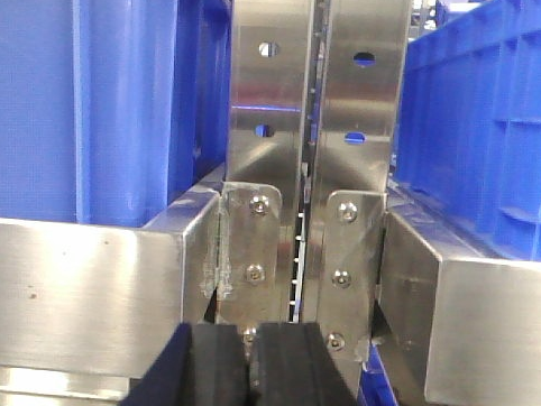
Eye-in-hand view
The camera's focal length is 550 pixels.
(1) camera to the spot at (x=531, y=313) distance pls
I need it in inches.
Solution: Approximately 10.4 inches.
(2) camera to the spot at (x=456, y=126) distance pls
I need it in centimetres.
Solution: Approximately 43.7 centimetres.
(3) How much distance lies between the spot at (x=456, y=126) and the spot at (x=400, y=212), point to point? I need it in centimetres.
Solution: Approximately 11.4 centimetres.
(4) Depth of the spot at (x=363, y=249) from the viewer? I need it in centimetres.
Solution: Approximately 37.6 centimetres.
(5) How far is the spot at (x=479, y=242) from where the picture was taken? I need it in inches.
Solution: Approximately 11.9 inches.
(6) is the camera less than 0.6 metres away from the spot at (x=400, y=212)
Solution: Yes.
